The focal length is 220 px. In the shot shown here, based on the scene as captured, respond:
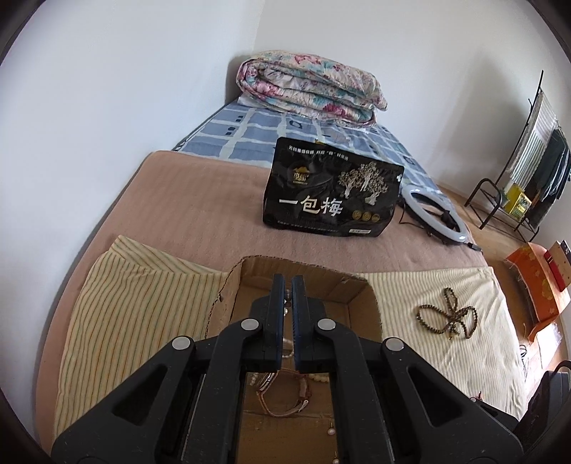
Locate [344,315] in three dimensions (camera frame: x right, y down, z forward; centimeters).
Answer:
(7.9, 12.2, 27.3)

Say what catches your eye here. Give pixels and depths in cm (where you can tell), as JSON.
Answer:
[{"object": "clothes rack", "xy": [528, 164]}, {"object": "orange carton", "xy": [535, 282]}, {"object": "box", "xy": [360, 289], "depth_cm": 26.0}, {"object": "brown bead string", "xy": [450, 316]}]

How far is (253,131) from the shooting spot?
0.70 meters

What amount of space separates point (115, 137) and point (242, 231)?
29.8 cm

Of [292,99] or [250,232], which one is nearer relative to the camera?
[250,232]

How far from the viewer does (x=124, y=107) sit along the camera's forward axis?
0.28 meters

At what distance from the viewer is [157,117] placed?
1.343 feet

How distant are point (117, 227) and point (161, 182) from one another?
0.444 feet

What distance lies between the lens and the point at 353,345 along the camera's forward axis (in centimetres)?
6.5

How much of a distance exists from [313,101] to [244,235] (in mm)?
856

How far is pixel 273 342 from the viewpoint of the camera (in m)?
0.07

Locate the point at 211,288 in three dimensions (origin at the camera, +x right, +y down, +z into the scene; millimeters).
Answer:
(-96, 80, 262)

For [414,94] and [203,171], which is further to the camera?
[414,94]

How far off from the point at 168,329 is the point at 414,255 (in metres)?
0.46

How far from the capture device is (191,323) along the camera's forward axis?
220 millimetres

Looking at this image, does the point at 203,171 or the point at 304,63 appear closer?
the point at 203,171

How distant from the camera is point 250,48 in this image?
100.6 centimetres

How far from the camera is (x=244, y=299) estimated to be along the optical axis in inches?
10.21
